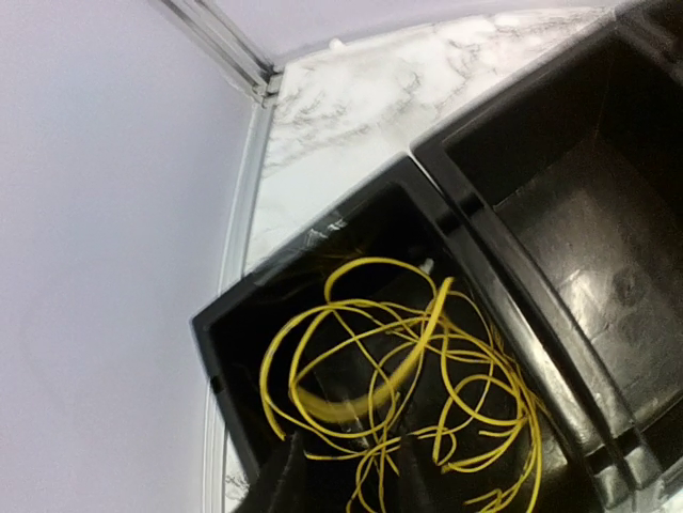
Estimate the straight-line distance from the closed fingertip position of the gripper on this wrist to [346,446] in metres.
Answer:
0.078

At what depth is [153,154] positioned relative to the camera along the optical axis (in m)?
0.252

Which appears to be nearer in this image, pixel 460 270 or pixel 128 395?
pixel 460 270

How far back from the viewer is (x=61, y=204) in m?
0.184

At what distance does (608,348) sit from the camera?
14.1 centimetres

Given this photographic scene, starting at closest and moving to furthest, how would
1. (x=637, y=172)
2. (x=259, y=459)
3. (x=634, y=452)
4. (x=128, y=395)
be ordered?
1. (x=634, y=452)
2. (x=259, y=459)
3. (x=637, y=172)
4. (x=128, y=395)

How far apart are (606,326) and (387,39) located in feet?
0.865

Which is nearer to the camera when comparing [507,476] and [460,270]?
[460,270]

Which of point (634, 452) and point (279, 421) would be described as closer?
point (634, 452)

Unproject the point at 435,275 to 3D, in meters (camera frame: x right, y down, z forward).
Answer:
(0.046, 0.006, 0.186)

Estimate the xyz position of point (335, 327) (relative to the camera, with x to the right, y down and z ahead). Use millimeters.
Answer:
(-7, 35, 193)

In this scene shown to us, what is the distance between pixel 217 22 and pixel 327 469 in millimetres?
370

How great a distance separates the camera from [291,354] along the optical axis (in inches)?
6.55

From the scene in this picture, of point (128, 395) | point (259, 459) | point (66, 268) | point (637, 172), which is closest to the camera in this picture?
point (259, 459)

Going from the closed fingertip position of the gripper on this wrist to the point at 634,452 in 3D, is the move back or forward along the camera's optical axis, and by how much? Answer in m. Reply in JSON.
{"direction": "back", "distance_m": 0.022}

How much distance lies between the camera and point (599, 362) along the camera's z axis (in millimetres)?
84

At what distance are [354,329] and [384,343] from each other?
0.059 feet

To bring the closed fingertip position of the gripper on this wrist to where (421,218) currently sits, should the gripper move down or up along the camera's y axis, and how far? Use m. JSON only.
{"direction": "up", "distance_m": 0.069}

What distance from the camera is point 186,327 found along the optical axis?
27.4 centimetres

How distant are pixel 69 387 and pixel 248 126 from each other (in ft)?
0.947

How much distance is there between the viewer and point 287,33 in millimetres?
306

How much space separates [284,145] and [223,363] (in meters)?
0.185

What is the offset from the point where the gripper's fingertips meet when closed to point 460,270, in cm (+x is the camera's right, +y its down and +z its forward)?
(3.5, -5.1, 2.0)

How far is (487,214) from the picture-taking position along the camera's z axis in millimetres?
110

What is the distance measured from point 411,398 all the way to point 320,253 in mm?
90

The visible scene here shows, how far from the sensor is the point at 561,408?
8.6 centimetres

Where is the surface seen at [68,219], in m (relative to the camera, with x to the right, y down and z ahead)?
(-0.186, -0.029, 0.189)
